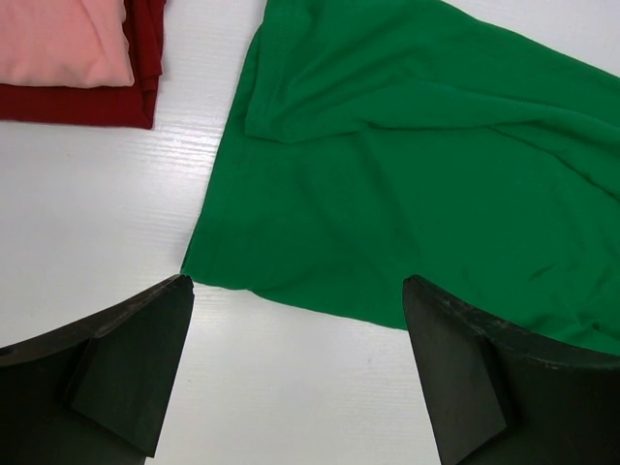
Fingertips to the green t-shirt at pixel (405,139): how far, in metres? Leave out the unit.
0.220
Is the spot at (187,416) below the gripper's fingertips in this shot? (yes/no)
yes
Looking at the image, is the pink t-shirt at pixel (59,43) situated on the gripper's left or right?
left
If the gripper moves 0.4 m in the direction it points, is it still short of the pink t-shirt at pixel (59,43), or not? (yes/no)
no
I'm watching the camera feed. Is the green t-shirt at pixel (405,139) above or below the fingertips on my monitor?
above
